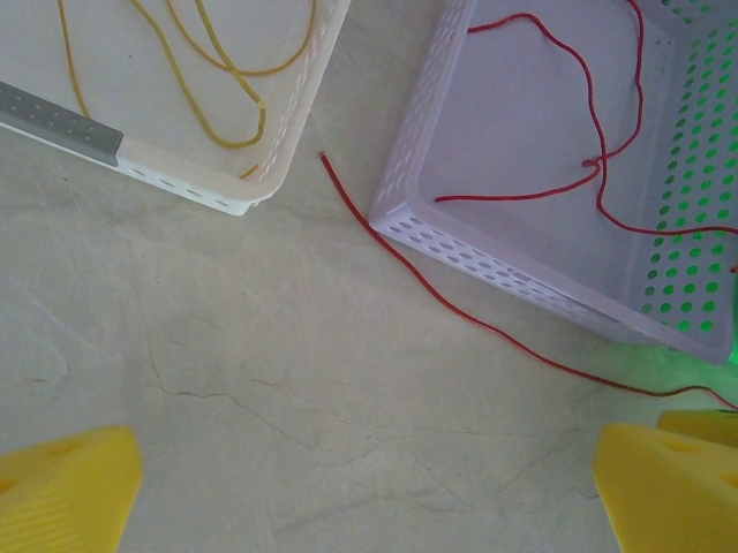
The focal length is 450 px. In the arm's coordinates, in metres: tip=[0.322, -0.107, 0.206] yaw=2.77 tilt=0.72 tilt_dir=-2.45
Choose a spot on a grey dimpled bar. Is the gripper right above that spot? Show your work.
Grey dimpled bar: at (27, 112)
Going straight down, the gripper lands at: (238, 386)
Error right in the picture ~ -0.094 m
Error up in the picture ~ 0.108 m
Picture right, in the arm's axes = (cos(yaw), sin(yaw)) = (cos(2.77), sin(2.77)) = (-0.932, 0.363)
Picture up, in the arm's axes = (-sin(yaw), cos(yaw)) = (-0.363, -0.932)
Move = error right * picture right + error up * picture up = -0.094 * (-0.932, 0.363) + 0.108 * (-0.363, -0.932) = (0.048, -0.135) m
New position = tip + move = (0.322, -0.107) + (0.048, -0.135) = (0.370, -0.242) m
Length of the move = sqrt(0.048**2 + (-0.135)**2) = 0.143 m
Lined up (within 0.02 m)? 0.143 >= 0.02, so no
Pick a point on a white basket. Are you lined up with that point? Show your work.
White basket: at (498, 121)
Going straight down, the gripper lands at: (238, 386)
Error right in the picture ~ 0.185 m
Error up in the picture ~ 0.194 m
Picture right, in the arm's axes = (cos(yaw), sin(yaw)) = (cos(2.77), sin(2.77)) = (-0.932, 0.363)
Picture up, in the arm's axes = (-sin(yaw), cos(yaw)) = (-0.363, -0.932)
Move = error right * picture right + error up * picture up = 0.185 * (-0.932, 0.363) + 0.194 * (-0.363, -0.932) = (-0.243, -0.114) m
New position = tip + move = (0.322, -0.107) + (-0.243, -0.114) = (0.079, -0.221) m
Length of the move = sqrt((-0.243)**2 + (-0.114)**2) = 0.268 m
Lined up (within 0.02 m)? 0.268 >= 0.02, so no
